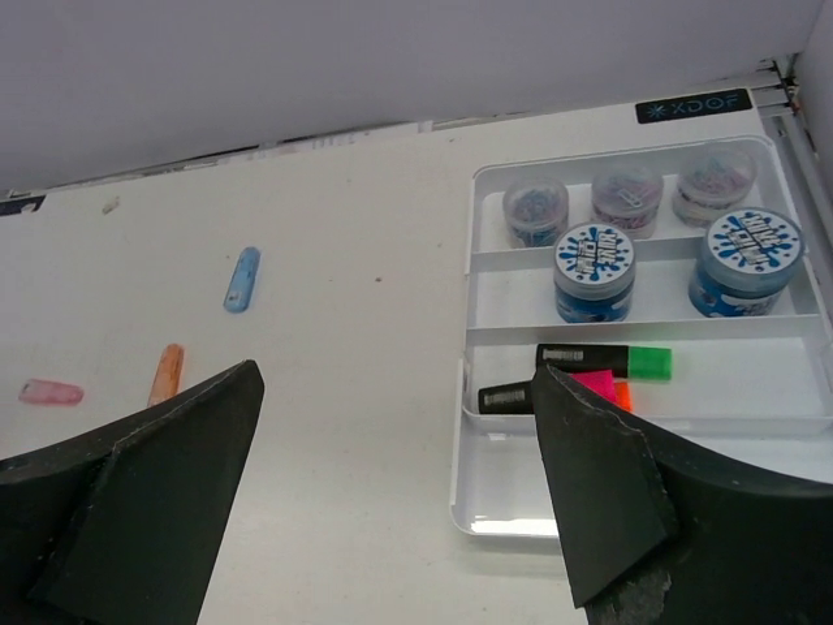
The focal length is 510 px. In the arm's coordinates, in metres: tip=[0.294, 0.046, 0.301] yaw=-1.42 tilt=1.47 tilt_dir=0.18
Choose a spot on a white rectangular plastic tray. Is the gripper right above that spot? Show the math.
White rectangular plastic tray: pixel (750, 380)
Going straight down, the gripper lands at: (512, 541)
Error right in the image ≈ 0.192 m
Error up in the image ≈ 0.105 m
Image right, in the arm's axes = (cos(yaw), sin(yaw)) = (cos(-1.42), sin(-1.42)) = (0.150, -0.989)
Image up, in the arm's axes = (-sin(yaw), cos(yaw)) = (0.989, 0.150)
Move = error right * image right + error up * image up = 0.192 * (0.150, -0.989) + 0.105 * (0.989, 0.150) = (0.133, -0.174) m
New position = tip + move = (0.294, 0.046) + (0.133, -0.174) = (0.427, -0.128) m
Length of the move = sqrt(0.133^2 + (-0.174)^2) = 0.219 m
Lined up (within 0.02 m)? 0.219 >= 0.02, so no
